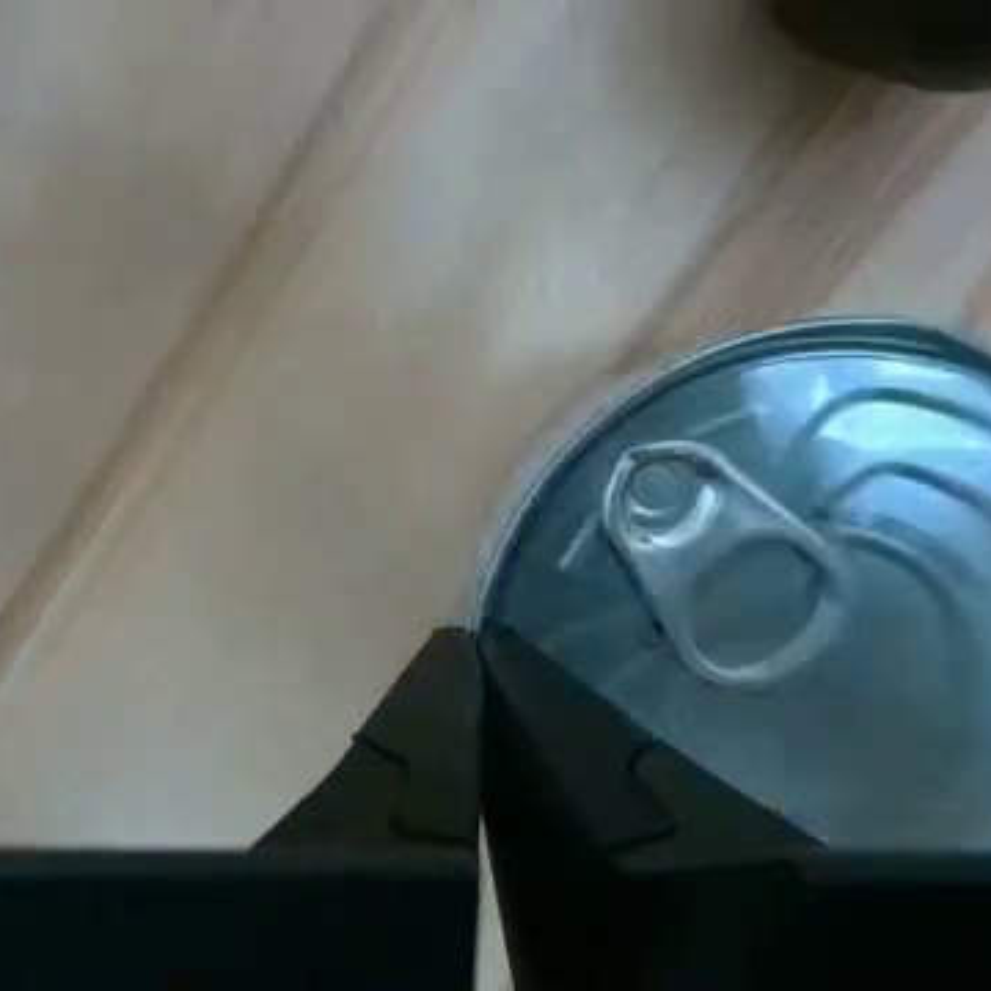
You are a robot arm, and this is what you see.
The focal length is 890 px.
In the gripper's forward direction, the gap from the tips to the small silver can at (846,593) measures 0.7 centimetres.
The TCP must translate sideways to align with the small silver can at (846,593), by 4.8 centimetres right.
